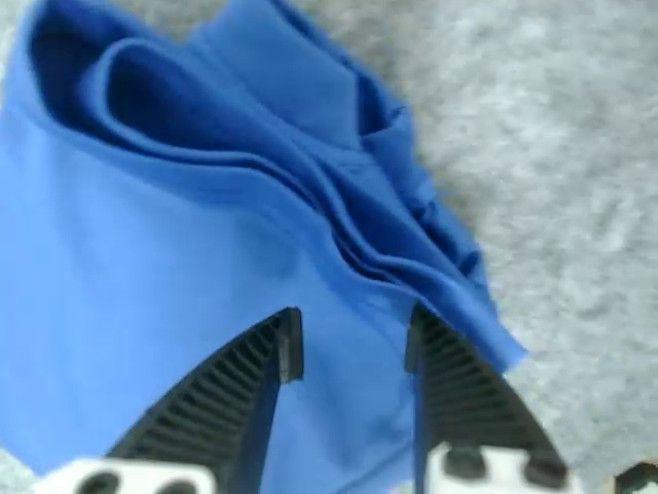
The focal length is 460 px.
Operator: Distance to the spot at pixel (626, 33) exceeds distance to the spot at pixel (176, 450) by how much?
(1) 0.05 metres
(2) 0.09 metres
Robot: 1
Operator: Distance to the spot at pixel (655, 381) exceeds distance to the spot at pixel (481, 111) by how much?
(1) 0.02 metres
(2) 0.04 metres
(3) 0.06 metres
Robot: 2
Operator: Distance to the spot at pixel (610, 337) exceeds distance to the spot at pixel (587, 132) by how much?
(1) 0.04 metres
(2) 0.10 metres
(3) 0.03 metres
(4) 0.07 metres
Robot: 3
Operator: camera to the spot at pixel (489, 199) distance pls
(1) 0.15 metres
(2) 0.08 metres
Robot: 1
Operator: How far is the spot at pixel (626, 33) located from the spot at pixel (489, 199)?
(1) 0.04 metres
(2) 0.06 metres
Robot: 2
